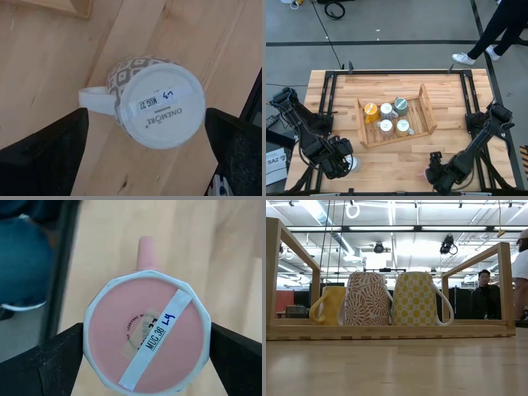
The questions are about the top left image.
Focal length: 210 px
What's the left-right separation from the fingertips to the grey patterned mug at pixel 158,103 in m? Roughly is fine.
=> right 0.01
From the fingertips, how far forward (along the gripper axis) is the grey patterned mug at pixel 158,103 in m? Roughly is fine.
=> 0.04
